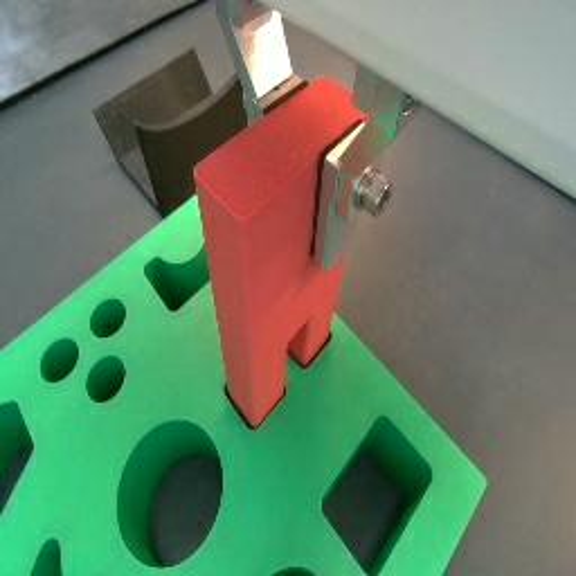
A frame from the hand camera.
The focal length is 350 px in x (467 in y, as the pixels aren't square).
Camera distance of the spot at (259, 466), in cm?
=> It's about 17.8 centimeters away.
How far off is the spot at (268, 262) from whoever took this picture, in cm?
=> Looks like 11.7 centimeters.
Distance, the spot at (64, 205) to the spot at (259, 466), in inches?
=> Best guess: 10.7 inches.
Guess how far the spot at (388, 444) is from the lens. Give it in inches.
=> 8.0 inches from the camera.
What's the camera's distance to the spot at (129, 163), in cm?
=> That's 33.7 centimeters.
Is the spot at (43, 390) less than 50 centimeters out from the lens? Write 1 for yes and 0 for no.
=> 1
